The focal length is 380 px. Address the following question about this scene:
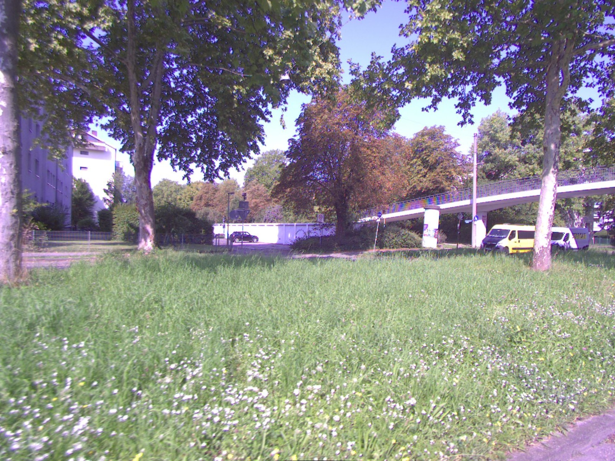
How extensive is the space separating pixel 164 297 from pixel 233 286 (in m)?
1.60

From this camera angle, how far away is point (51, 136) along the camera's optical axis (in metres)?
20.7

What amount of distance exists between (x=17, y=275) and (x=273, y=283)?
12.5ft

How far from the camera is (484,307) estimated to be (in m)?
4.93

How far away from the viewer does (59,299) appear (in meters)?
4.64

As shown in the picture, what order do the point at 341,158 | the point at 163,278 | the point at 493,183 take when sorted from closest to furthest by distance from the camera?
the point at 163,278 → the point at 341,158 → the point at 493,183

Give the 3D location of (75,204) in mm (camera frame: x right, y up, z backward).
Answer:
(-42162, 4503, -70341)

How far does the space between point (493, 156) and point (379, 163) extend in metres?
26.6

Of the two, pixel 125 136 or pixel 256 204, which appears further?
pixel 256 204

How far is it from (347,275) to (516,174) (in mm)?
47477

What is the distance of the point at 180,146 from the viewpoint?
23.4m

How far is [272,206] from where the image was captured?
61.2m

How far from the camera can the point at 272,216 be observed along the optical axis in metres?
59.6

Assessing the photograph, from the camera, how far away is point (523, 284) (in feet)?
20.9

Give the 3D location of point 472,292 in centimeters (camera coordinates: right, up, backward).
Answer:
(247, -89, -557)

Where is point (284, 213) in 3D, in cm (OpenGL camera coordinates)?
(-370, 267, -6129)

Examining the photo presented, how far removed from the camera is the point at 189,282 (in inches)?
246

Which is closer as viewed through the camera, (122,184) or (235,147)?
(235,147)

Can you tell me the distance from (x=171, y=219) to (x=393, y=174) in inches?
671

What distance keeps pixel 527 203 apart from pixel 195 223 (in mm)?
37226

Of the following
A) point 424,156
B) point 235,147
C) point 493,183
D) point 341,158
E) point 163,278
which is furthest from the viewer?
point 424,156

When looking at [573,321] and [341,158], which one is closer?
[573,321]

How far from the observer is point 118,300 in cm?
509
